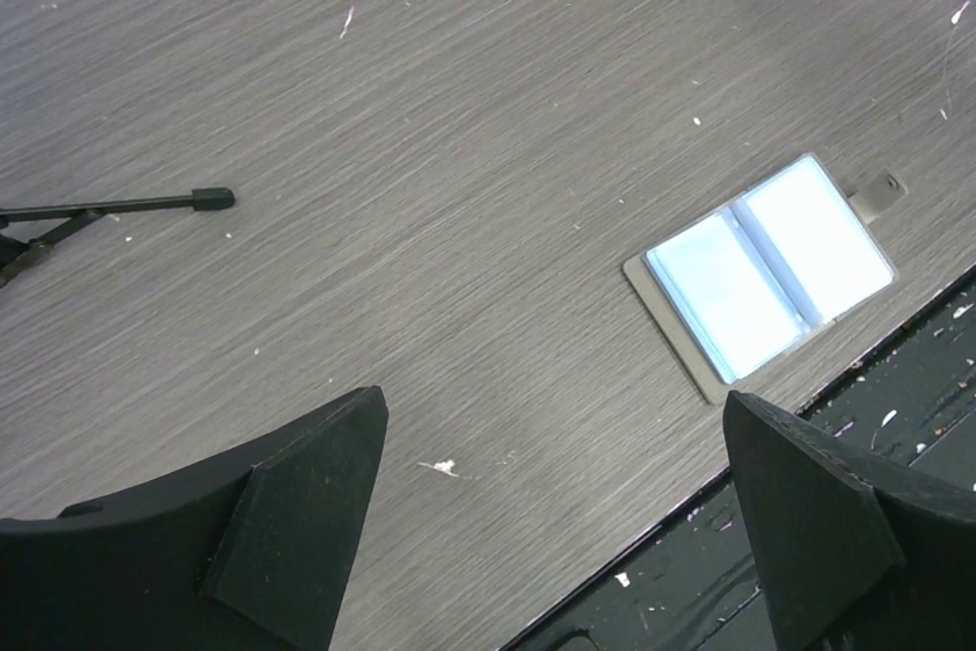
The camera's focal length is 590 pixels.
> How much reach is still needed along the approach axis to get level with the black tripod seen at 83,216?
Around 6.4 inches.
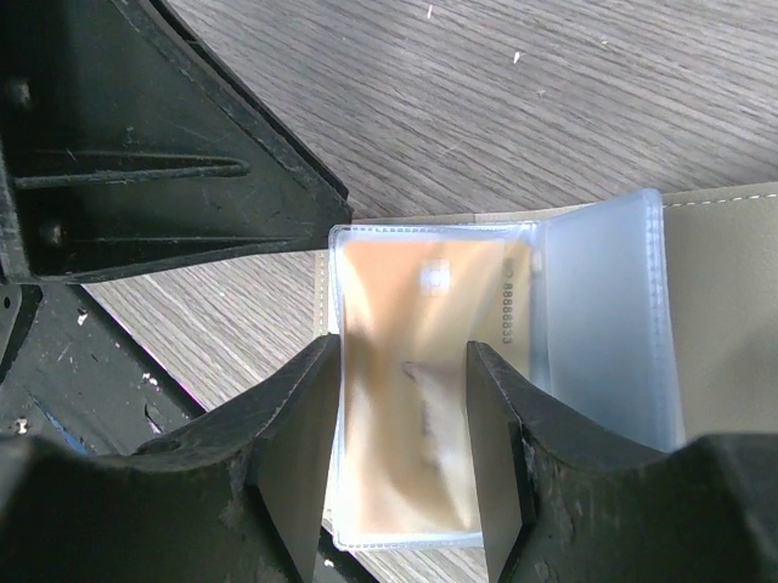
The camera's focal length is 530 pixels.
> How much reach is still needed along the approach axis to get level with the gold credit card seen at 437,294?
Around 0.6 inches.
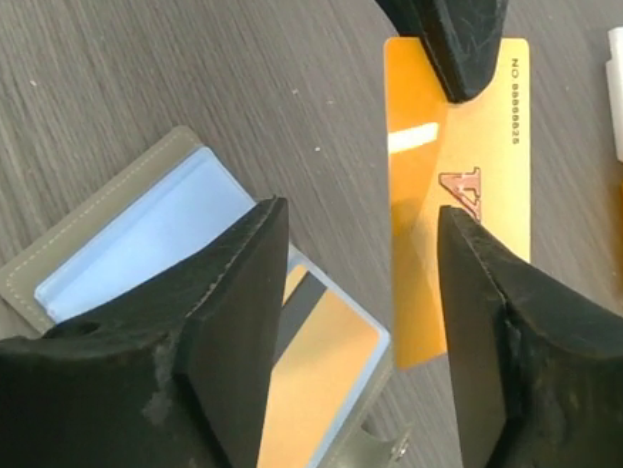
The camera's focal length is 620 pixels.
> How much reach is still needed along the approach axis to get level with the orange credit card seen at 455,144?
Around 0.9 inches.
